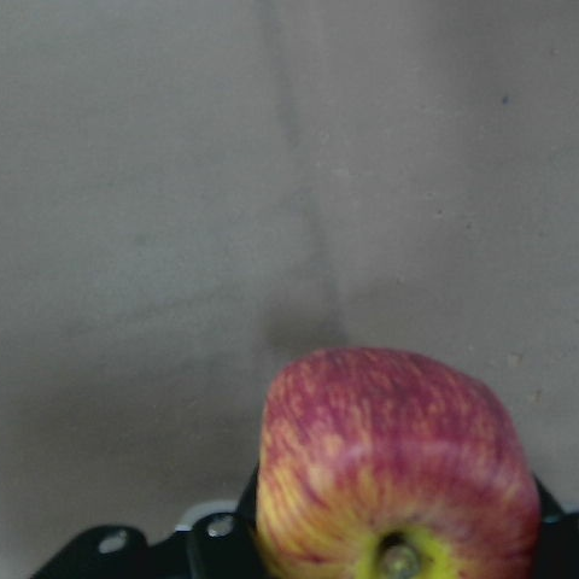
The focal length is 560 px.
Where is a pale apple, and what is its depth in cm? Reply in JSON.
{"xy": [395, 475], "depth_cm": 10.5}
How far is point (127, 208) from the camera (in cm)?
15.9
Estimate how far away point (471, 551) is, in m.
0.11
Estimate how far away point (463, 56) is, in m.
0.16
